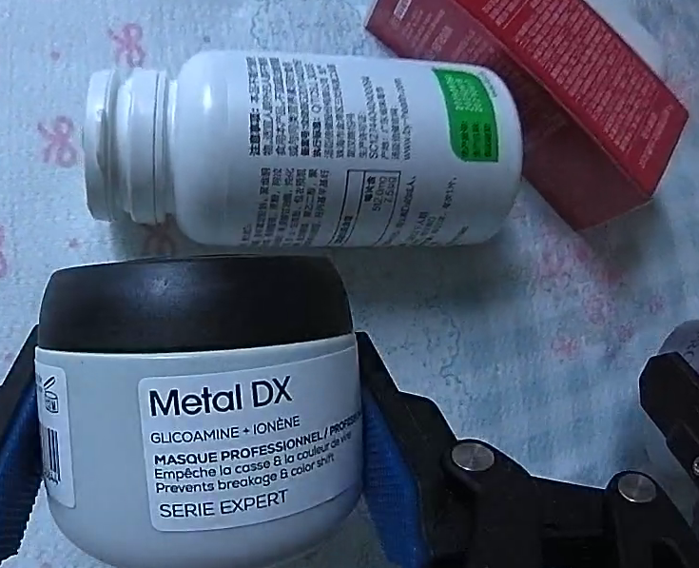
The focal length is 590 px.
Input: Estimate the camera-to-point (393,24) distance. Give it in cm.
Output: about 16.5 cm
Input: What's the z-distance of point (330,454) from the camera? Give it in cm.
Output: about 8.9 cm
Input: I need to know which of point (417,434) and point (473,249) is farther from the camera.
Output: point (473,249)
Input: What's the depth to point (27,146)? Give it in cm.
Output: about 13.5 cm
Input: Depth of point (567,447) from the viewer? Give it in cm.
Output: about 16.8 cm
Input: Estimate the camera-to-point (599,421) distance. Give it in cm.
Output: about 17.2 cm
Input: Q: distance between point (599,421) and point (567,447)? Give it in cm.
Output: about 1.4 cm
